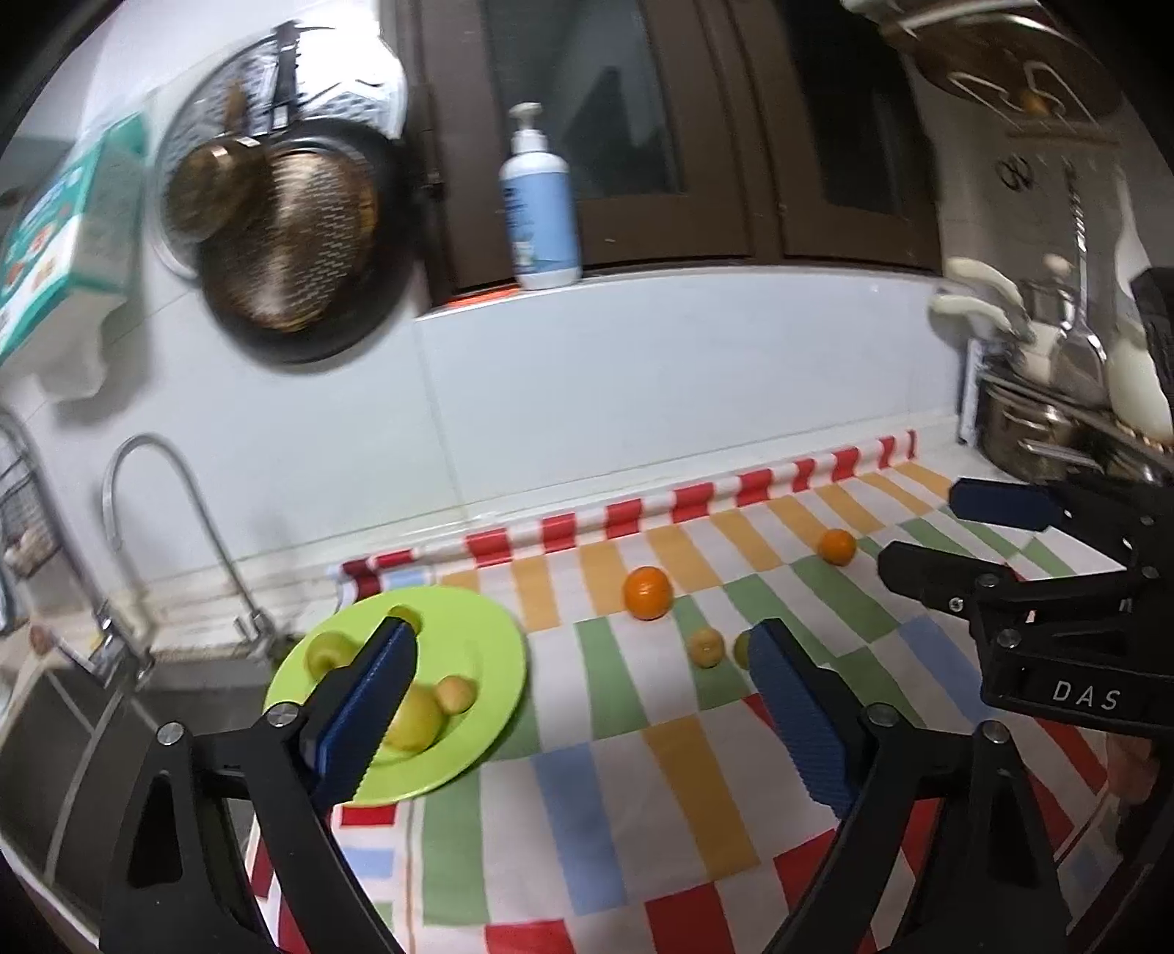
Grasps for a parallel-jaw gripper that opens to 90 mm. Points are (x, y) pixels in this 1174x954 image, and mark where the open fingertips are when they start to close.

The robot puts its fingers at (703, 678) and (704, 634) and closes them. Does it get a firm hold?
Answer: Yes

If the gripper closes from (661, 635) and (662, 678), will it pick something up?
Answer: No

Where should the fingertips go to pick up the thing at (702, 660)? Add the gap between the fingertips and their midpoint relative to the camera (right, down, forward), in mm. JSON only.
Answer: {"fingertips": [[709, 693], [710, 622]], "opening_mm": 68, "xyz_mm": [90, 109, 293]}

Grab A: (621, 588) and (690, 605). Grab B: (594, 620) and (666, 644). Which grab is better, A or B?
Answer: A

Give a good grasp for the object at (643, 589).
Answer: [[611, 616], [681, 589]]

